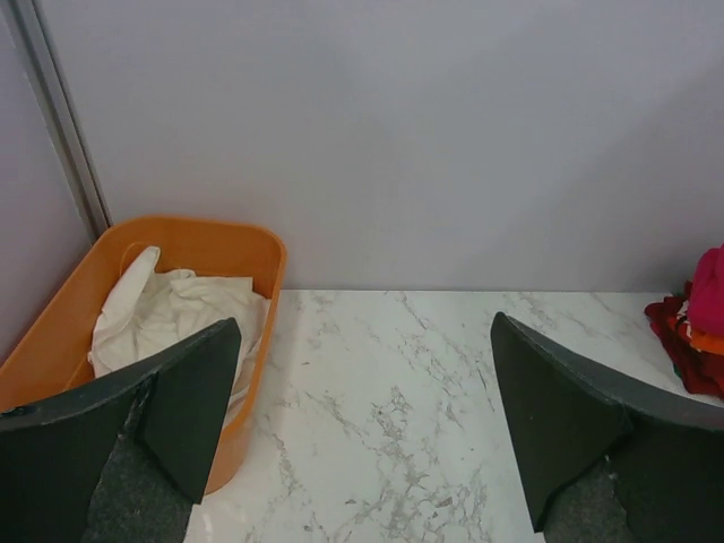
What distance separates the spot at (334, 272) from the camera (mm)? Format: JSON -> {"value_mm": 840}
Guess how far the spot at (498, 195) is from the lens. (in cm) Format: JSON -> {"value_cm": 75.6}
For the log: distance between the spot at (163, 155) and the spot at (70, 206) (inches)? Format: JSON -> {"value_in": 6.2}
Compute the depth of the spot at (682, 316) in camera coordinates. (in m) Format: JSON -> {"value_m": 0.760}
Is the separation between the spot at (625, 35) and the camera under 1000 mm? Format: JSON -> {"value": true}
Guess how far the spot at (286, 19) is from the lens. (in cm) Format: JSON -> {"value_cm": 54.4}
